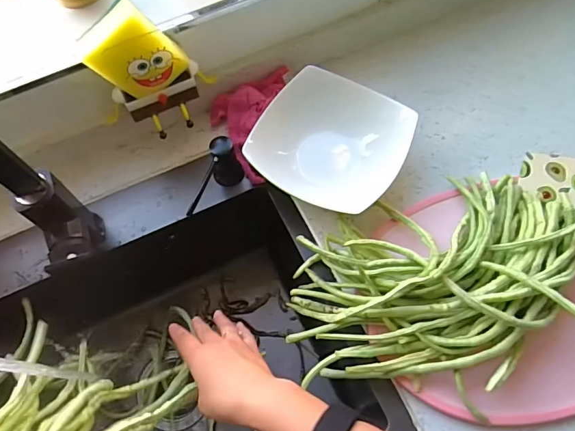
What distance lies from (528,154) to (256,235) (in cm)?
38.2

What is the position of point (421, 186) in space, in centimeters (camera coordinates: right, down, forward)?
(15.8, -3.4, 53.0)

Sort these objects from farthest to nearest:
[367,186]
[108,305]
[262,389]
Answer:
[108,305], [367,186], [262,389]

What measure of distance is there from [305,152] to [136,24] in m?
0.221

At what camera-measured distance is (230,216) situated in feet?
2.243

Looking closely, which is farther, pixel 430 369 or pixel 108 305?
pixel 108 305

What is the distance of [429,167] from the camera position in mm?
538

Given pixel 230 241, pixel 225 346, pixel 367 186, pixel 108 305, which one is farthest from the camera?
pixel 230 241

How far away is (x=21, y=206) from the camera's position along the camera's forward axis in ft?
1.318

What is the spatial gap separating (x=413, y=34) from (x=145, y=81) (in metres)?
0.364

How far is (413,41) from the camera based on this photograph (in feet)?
1.967

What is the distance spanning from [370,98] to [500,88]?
191 mm

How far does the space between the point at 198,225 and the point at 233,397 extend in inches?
14.13

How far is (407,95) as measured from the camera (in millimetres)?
574

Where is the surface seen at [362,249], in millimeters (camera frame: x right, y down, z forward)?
(79, 36, 468)

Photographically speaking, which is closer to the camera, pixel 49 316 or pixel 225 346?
pixel 225 346

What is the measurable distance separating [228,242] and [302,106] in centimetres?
26.6

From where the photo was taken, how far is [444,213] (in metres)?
0.497

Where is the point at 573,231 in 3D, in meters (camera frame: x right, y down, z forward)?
(0.278, 0.016, 0.444)

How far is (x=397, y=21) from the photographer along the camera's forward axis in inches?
23.47

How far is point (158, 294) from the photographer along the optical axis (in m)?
0.652

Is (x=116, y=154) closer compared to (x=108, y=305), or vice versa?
(x=116, y=154)

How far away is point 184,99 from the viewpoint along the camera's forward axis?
0.508 meters
